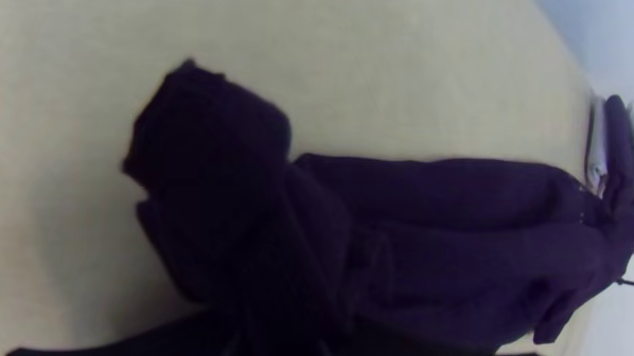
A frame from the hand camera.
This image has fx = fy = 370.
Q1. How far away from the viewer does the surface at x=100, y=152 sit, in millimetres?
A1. about 106 millimetres

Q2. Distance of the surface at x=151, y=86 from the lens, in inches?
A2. about 4.6 inches

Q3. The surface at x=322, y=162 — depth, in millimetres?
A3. about 156 millimetres

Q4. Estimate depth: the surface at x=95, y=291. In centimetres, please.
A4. about 10.5 centimetres

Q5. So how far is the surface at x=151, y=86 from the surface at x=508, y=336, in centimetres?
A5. about 28.7 centimetres

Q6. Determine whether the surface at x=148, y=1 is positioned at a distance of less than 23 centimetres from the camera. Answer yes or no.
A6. yes

